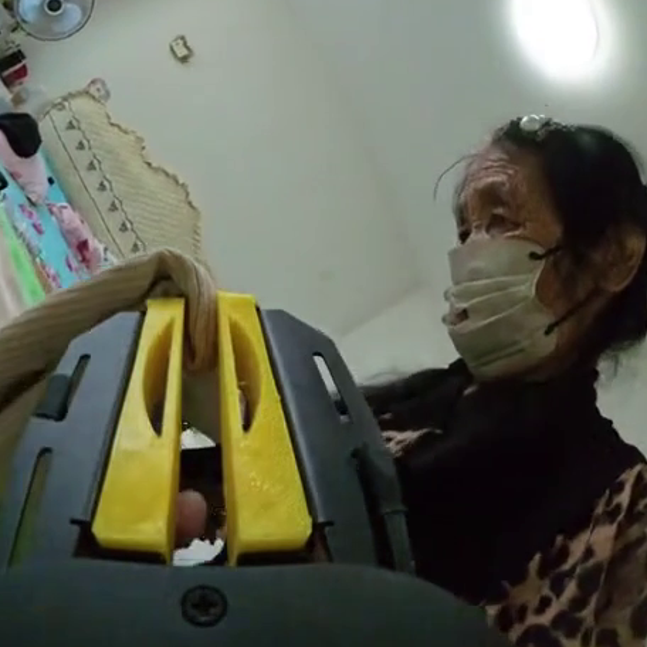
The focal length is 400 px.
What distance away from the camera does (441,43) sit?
255.0cm

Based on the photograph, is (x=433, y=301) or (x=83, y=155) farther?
(x=433, y=301)

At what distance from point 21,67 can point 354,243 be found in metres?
3.625

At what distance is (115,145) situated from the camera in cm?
281.6

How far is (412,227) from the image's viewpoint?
4.139 meters

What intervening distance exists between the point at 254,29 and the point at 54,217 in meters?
2.661

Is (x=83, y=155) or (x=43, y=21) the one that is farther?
(x=83, y=155)

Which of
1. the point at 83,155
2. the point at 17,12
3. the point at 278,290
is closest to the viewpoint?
the point at 17,12

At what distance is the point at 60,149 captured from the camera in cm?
260.1

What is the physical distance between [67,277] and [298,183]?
7.804ft

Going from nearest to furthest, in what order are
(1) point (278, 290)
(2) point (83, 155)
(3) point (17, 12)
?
(3) point (17, 12), (2) point (83, 155), (1) point (278, 290)

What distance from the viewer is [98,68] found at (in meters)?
2.694

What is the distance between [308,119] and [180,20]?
5.073 feet

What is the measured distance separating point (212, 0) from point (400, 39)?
5.969 ft

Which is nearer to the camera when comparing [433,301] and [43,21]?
[43,21]

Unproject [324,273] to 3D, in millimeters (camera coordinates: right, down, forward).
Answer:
(15, -484, 3946)

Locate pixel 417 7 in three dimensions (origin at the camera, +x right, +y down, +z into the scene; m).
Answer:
(0.893, -2.264, 2.463)

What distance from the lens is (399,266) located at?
169.98 inches

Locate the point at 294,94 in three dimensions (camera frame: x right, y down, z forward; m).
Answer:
(-0.159, -2.161, 3.472)

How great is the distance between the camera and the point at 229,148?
3.315m

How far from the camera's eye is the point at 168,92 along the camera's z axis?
9.821 ft

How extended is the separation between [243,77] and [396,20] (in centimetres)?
147.8

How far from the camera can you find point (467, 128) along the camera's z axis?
2.906 meters
